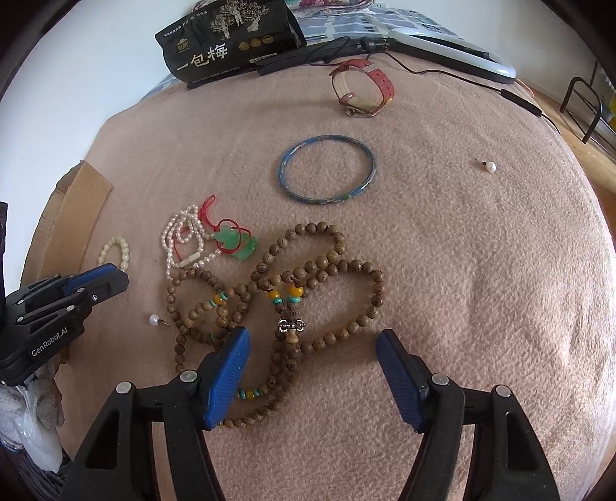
From where the camera sits, does the point at 435,350 lie nearer than the point at 400,393? Return a boolean. -> false
ok so the point at 458,277 and the point at 347,196, which one is further away from the camera in this shot -> the point at 347,196
Relative to the camera, is the point at 122,305 nearer than the point at 238,313? Return a boolean. -> false
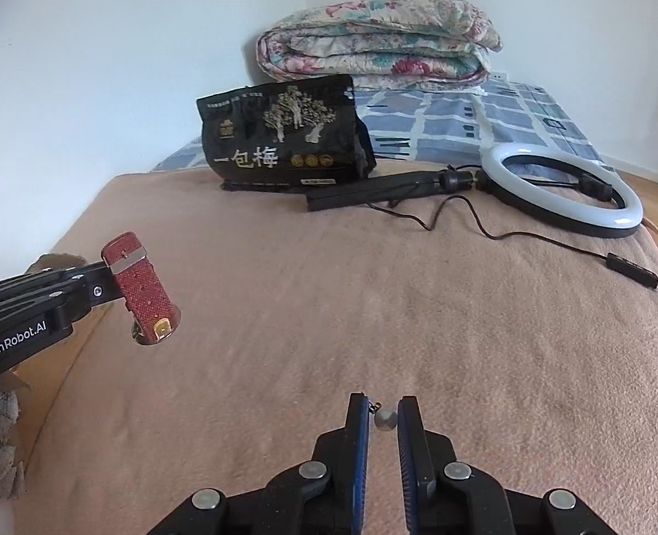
From where the camera sits, does the point at 352,223 lie nearer than the point at 379,468? Return a boolean. -> false
ok so the point at 586,140 and the point at 315,199, which one is further away from the camera in this shot -> the point at 586,140
Relative to the camera, is the point at 427,218 nearer than the point at 327,475? Return a boolean. -> false
